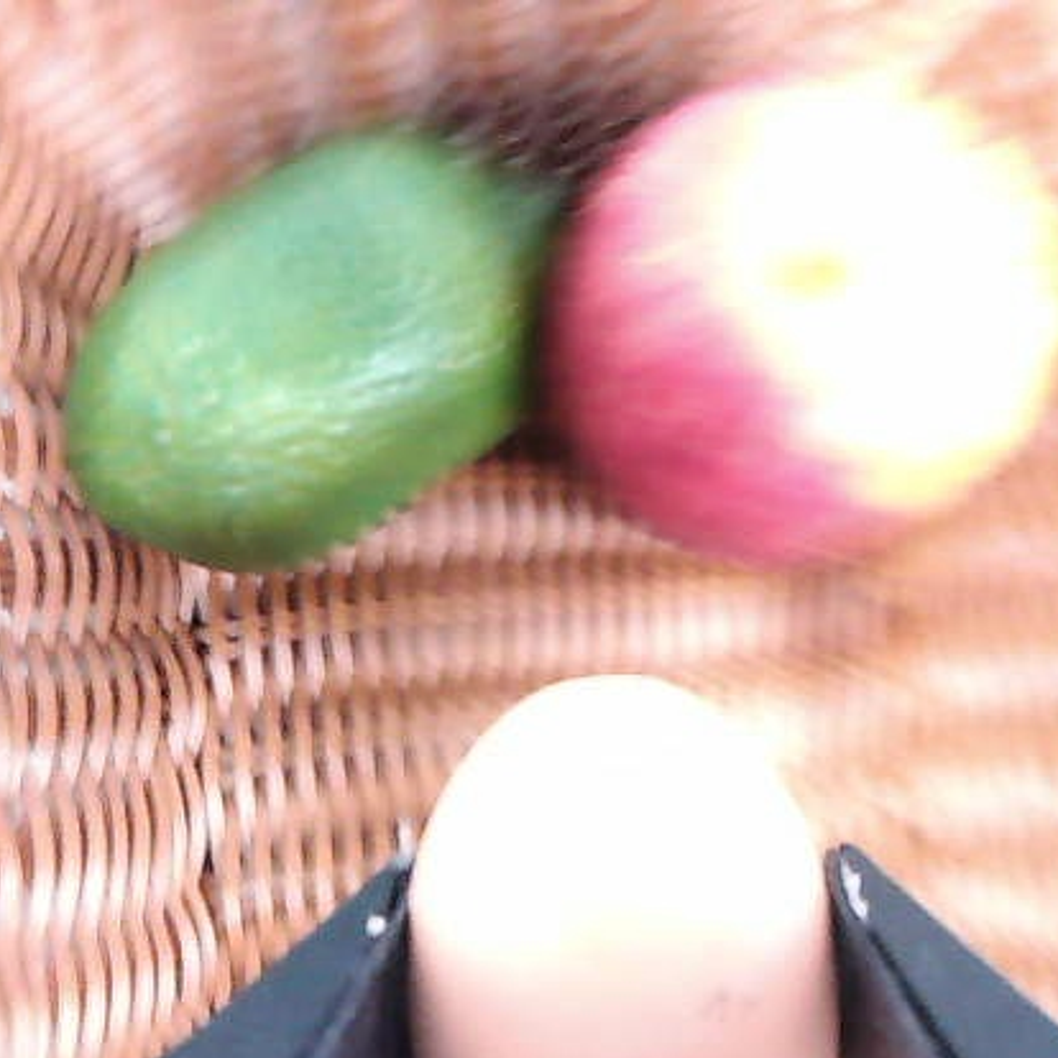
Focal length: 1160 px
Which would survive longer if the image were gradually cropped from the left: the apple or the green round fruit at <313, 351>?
the apple
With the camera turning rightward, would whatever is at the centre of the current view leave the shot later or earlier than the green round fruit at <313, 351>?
later
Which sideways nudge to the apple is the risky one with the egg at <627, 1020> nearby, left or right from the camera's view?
left
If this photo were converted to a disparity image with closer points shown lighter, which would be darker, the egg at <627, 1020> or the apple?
the apple
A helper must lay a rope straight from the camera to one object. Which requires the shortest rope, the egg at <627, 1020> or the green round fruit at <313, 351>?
the egg
